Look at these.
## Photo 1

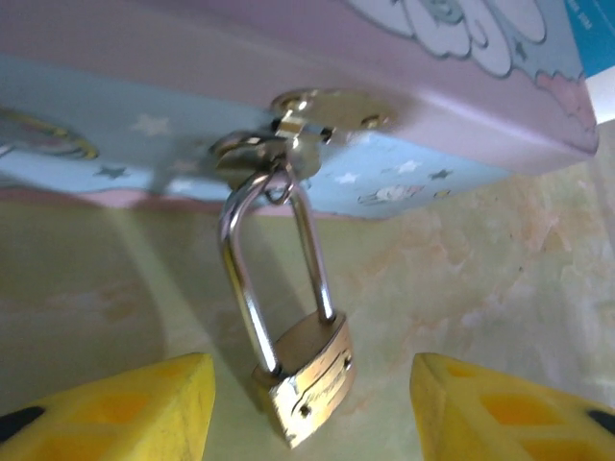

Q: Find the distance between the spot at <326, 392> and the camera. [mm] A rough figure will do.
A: Around 100 millimeters
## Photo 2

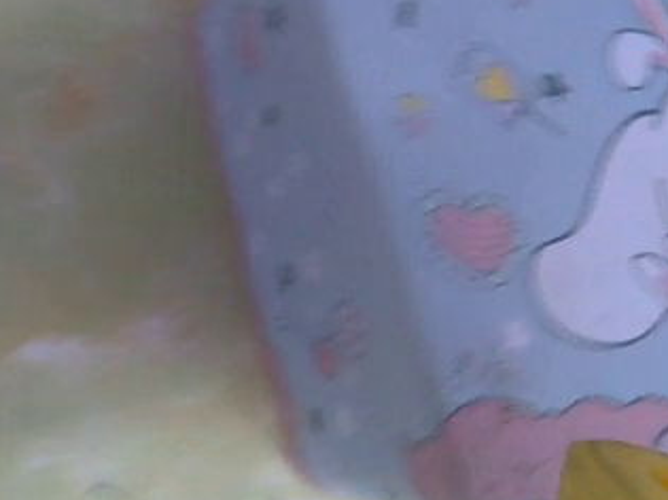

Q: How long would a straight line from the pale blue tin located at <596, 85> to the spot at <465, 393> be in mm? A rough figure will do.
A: Around 64 millimeters
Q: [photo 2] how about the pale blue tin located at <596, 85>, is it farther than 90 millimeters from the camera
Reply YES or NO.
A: YES
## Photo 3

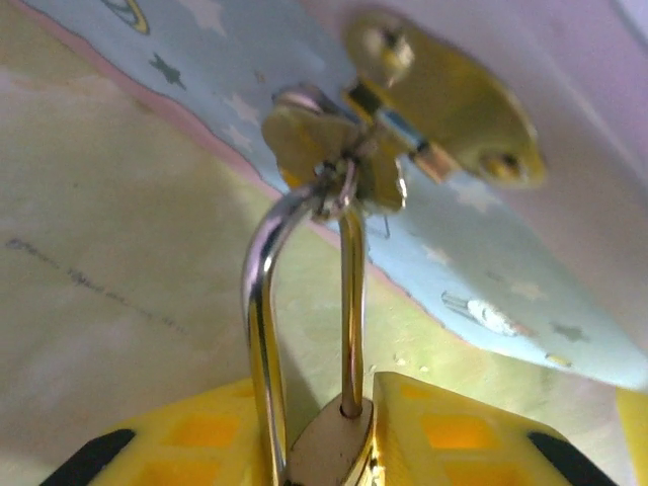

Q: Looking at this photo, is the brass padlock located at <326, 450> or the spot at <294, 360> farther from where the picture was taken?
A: The spot at <294, 360>
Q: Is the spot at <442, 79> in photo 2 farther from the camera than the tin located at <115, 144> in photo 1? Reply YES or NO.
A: YES
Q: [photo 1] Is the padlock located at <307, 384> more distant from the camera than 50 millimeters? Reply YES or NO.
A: YES
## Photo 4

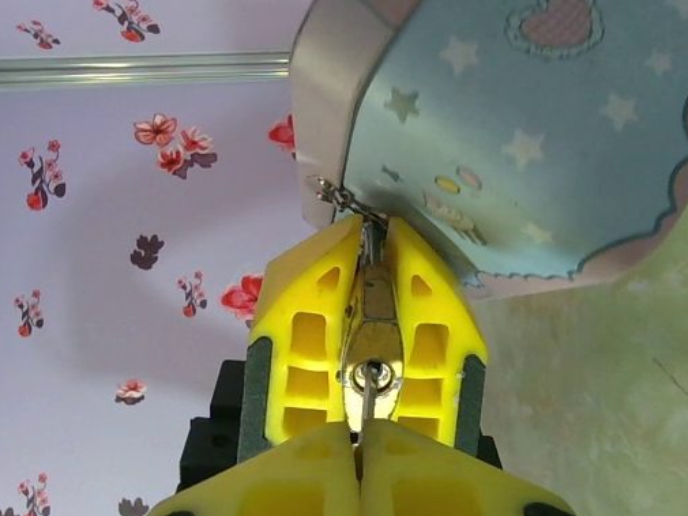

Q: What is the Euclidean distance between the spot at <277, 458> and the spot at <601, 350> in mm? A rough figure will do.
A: Around 217 millimeters
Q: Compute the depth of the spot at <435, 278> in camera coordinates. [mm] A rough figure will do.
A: Around 128 millimeters
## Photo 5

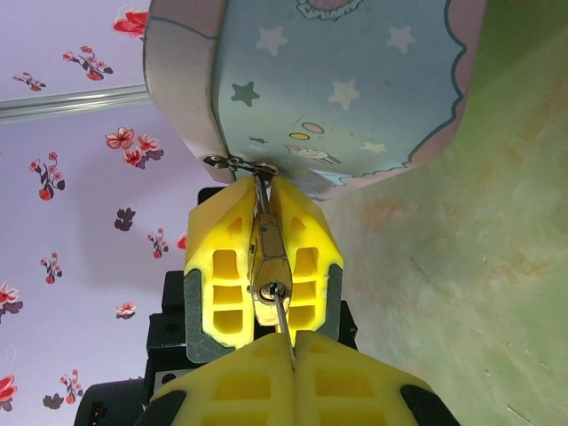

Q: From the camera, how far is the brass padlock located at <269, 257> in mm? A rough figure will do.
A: Around 104 millimeters
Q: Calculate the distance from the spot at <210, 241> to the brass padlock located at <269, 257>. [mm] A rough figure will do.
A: Around 27 millimeters
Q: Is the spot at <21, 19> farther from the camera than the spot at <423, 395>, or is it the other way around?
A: The spot at <21, 19>
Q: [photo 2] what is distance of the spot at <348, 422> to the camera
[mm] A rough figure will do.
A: Around 165 millimeters
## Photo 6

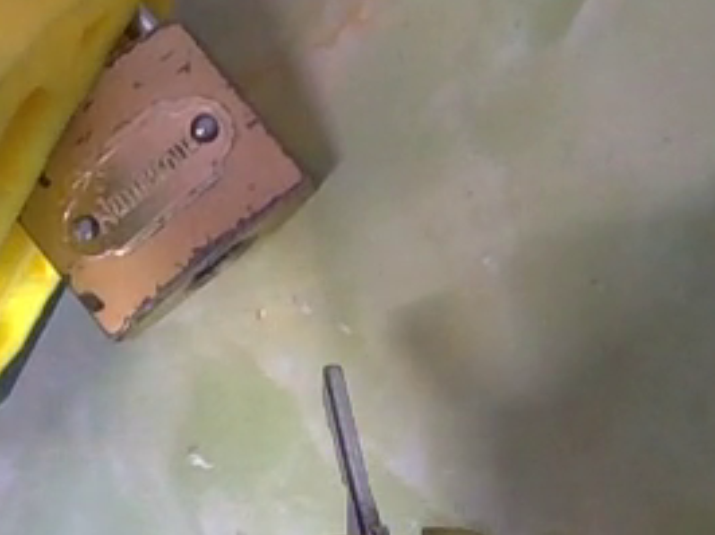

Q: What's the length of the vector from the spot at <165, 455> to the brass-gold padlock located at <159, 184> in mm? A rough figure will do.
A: Around 52 millimeters
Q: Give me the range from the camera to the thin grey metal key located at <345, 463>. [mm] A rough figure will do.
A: Around 119 millimeters
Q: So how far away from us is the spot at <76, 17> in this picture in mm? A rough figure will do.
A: Around 112 millimeters
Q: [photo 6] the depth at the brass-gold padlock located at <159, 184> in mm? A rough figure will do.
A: Around 122 millimeters
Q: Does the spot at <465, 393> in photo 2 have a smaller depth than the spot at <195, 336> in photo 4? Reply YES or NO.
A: YES
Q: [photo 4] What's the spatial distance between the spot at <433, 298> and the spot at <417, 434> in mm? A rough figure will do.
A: Around 50 millimeters
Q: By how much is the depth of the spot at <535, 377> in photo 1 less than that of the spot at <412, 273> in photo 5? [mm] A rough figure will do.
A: 32 millimeters
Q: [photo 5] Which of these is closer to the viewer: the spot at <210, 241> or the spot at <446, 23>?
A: The spot at <446, 23>
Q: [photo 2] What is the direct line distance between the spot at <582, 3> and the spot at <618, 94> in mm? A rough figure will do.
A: Around 19 millimeters
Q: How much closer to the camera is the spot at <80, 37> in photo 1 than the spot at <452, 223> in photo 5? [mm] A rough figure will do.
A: 131 millimeters
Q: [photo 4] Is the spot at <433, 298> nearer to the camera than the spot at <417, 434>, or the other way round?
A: The spot at <417, 434>
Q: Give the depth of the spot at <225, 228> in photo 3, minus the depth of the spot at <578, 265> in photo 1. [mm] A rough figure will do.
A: -166 millimeters
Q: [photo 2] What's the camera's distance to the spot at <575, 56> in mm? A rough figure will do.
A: Around 156 millimeters
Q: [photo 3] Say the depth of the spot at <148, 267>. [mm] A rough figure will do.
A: Around 84 millimeters
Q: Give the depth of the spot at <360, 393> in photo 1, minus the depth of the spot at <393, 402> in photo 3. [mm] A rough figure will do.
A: 55 millimeters
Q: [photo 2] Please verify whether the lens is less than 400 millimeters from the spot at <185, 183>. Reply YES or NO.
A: YES
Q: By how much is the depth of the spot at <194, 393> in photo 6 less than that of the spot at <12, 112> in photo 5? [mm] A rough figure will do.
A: 658 millimeters
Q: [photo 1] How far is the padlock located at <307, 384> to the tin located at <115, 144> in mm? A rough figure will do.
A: Around 69 millimeters
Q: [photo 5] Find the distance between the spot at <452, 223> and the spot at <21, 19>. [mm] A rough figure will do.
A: Around 766 millimeters
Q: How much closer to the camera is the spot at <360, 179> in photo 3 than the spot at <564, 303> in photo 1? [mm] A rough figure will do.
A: 165 millimeters
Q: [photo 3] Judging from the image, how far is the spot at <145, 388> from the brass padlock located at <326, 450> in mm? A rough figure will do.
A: Around 40 millimeters
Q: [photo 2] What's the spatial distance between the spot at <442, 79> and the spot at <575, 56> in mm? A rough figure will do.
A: Around 30 millimeters
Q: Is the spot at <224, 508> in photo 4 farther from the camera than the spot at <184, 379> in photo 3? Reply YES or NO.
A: NO
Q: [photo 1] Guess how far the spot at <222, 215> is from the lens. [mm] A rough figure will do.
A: Around 74 millimeters
